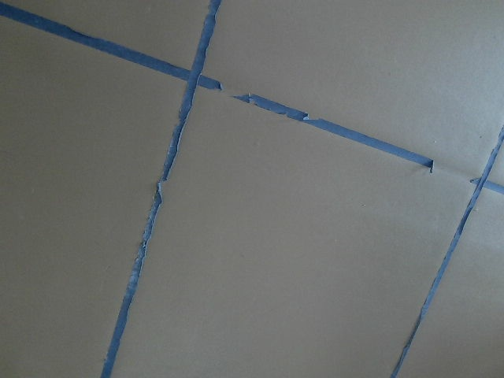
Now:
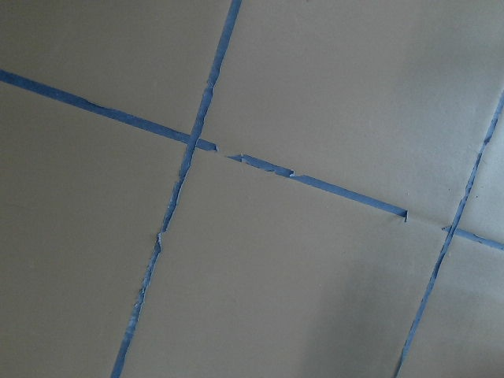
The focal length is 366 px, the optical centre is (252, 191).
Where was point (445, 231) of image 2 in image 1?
[473, 184]
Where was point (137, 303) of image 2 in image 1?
[138, 258]
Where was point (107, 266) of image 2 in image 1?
[104, 218]
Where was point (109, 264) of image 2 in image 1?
[105, 216]
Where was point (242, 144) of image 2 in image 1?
[249, 82]
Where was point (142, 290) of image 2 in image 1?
[143, 244]
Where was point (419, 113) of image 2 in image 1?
[451, 47]
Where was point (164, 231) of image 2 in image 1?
[164, 180]
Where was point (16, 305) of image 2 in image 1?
[9, 259]
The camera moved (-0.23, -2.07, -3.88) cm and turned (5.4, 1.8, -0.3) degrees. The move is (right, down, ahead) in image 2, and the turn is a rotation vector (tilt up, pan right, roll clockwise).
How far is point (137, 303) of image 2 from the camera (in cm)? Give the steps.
Match in image 1: (138, 258)
Lens distortion: small
Corrected for the turn = (138, 258) rotated by (-5.4, -1.8, 0.3) degrees = (122, 295)
Shift in x = 122 - 137 = -15 px
Pixels from centre = 122 - 252 = -130 px
Depth = (focal length × move right - pixels from centre × move ahead) / shift = (366 × (-0.23) - (-130) × (-3.88)) / (-15) = (-84.18 - 504.4) / (-15) = -588.58 / (-15) = 39.2 cm
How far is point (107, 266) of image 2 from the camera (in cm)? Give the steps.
Match in image 1: (104, 218)
Lens distortion: small
Corrected for the turn = (104, 218) rotated by (-5.4, -1.8, 0.3) degrees = (88, 253)
Shift in x = 88 - 107 = -19 px
Pixels from centre = 88 - 252 = -164 px
Depth = (focal length × move right - pixels from centre × move ahead) / shift = (366 × (-0.23) - (-164) × (-3.88)) / (-19) = (-84.18 - 636.32) / (-19) = -720.5 / (-19) = 37.9 cm
